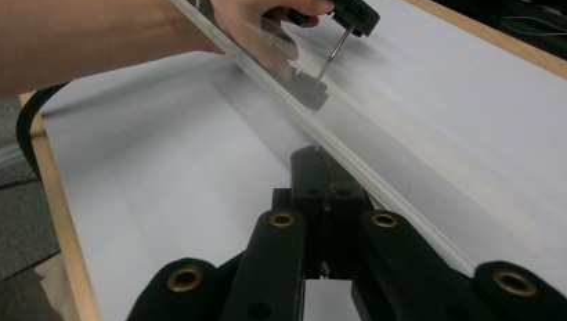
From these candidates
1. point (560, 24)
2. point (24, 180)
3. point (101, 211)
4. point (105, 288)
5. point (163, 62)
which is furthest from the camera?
point (560, 24)

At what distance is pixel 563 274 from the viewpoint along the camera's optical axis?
0.208m

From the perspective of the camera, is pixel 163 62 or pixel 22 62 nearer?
pixel 22 62

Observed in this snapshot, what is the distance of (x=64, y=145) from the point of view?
0.923 ft

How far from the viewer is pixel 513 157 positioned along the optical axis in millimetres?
271

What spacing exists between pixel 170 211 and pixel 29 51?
14.6 cm

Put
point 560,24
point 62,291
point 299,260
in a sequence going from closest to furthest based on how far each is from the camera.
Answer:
point 299,260 < point 62,291 < point 560,24

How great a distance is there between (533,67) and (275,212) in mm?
428

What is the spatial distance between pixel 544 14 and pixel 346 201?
227.9 cm

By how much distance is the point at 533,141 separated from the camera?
28.3 cm

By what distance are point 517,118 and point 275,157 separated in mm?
251

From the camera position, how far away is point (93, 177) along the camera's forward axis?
25.9 cm

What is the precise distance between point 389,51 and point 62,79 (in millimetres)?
343

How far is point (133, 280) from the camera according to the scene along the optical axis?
207 millimetres

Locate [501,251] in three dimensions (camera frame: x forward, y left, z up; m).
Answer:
(0.217, -0.159, -0.066)

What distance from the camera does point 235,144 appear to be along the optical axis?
28.1 cm

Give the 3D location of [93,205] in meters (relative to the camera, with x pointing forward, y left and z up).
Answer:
(0.242, 0.153, -0.036)

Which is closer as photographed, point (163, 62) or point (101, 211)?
point (101, 211)

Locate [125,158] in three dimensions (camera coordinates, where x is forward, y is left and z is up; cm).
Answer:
(27.2, 14.3, 0.2)

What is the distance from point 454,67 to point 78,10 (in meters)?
0.378

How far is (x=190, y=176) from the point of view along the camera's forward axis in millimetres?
259

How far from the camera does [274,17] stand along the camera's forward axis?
29.4 centimetres

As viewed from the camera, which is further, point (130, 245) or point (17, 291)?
point (17, 291)
